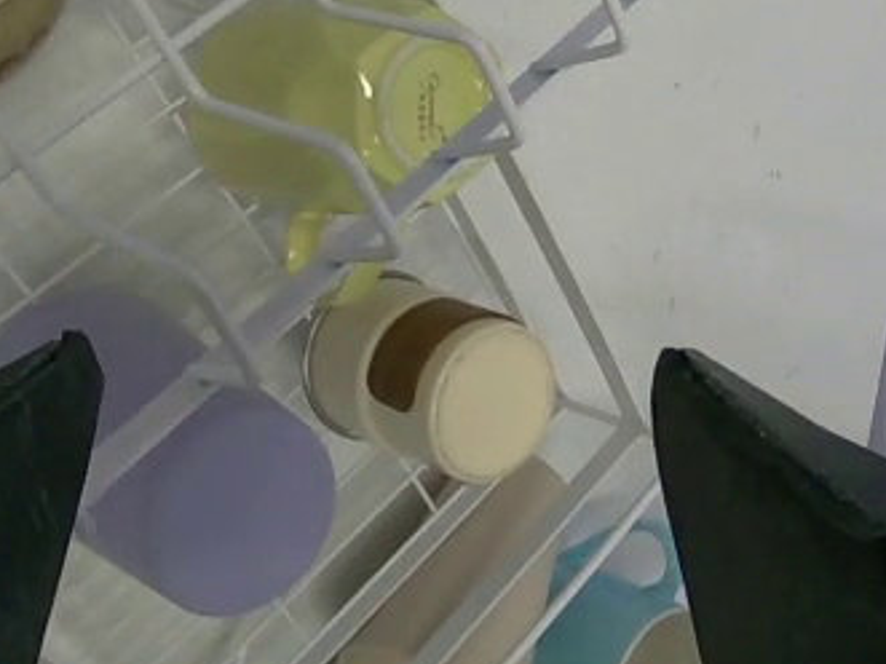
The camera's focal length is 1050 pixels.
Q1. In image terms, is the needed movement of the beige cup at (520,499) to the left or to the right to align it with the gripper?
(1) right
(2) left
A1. 2

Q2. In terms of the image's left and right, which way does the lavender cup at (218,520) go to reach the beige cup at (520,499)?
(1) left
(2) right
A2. 2

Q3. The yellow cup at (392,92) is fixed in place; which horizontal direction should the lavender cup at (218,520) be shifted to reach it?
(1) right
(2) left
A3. 1

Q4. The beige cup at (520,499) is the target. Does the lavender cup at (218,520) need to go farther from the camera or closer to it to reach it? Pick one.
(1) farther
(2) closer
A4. 1

